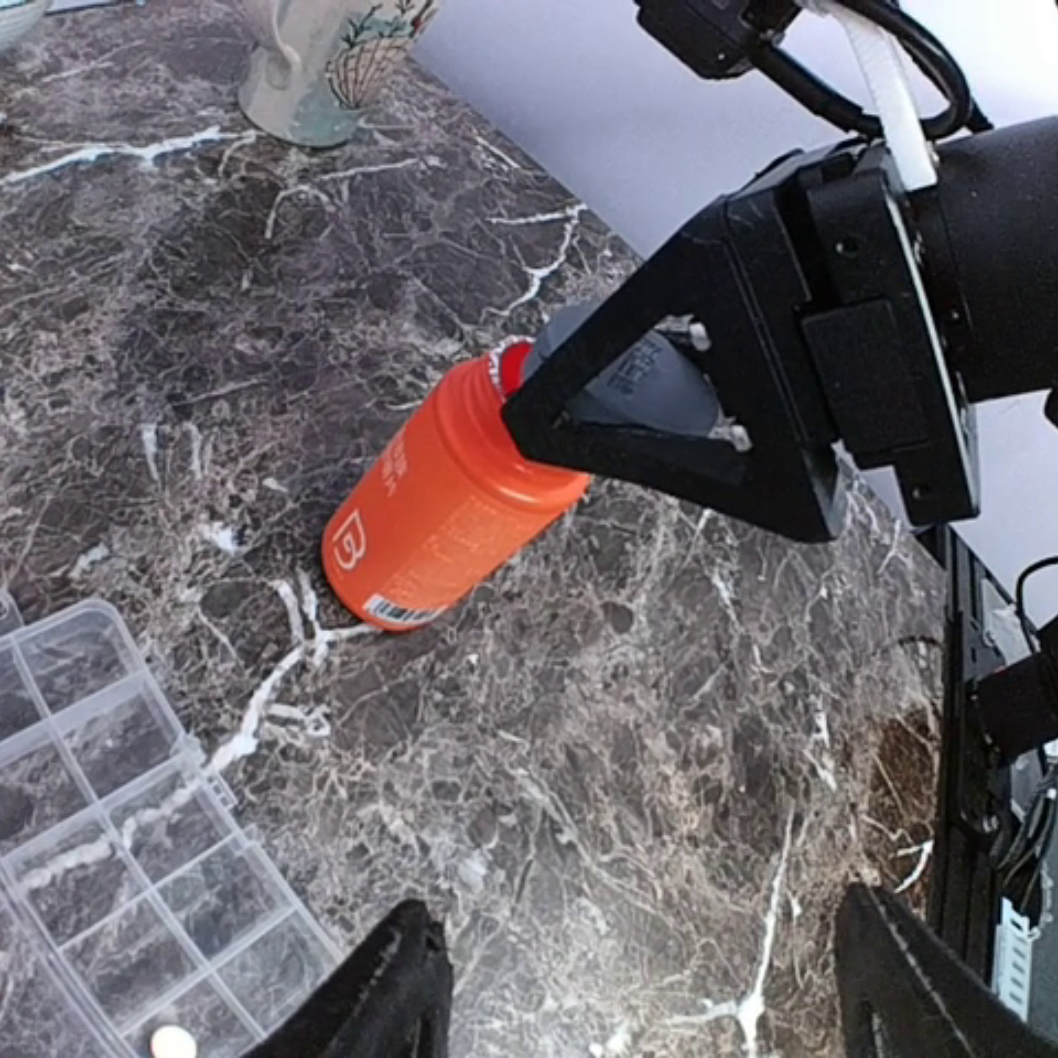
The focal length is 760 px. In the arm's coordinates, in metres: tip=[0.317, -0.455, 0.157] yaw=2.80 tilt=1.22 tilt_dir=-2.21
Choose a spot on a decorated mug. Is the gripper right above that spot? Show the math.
Decorated mug: at (327, 54)
Where the gripper would land: (336, 977)
Gap right in the picture ≈ -0.134 m
Gap up in the picture ≈ 0.358 m
Picture right, in the arm's axes = (cos(yaw), sin(yaw)) = (cos(2.80), sin(2.80)) = (-0.942, 0.335)
Picture up, in the arm's axes = (-sin(yaw), cos(yaw)) = (-0.335, -0.942)
Move = gap right × picture right + gap up × picture up = -0.134 × (-0.942, 0.335) + 0.358 × (-0.335, -0.942) = (0.006, -0.382) m
New position = tip + move = (0.317, -0.455) + (0.006, -0.382) = (0.323, -0.837) m
Distance to move = √(0.006² + (-0.382)²) = 0.382 m
Lined up (within 0.02 m)? 0.382 ≥ 0.02, so no
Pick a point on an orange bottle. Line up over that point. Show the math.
Orange bottle: at (450, 501)
Where the gripper would land: (336, 977)
Gap right in the picture ≈ -0.013 m, after correcting for the viewing angle (in raw pixels, the point is right of the landing spot)
Gap up in the picture ≈ 0.117 m
Picture right, in the arm's axes = (cos(yaw), sin(yaw)) = (cos(2.80), sin(2.80)) = (-0.942, 0.335)
Picture up, in the arm's axes = (-sin(yaw), cos(yaw)) = (-0.335, -0.942)
Move = gap right × picture right + gap up × picture up = -0.013 × (-0.942, 0.335) + 0.117 × (-0.335, -0.942) = (-0.027, -0.115) m
New position = tip + move = (0.317, -0.455) + (-0.027, -0.115) = (0.290, -0.570) m
Distance to move = √((-0.027)² + (-0.115)²) = 0.118 m
Already lined up (within 0.02 m)? 0.118 ≥ 0.02, so no
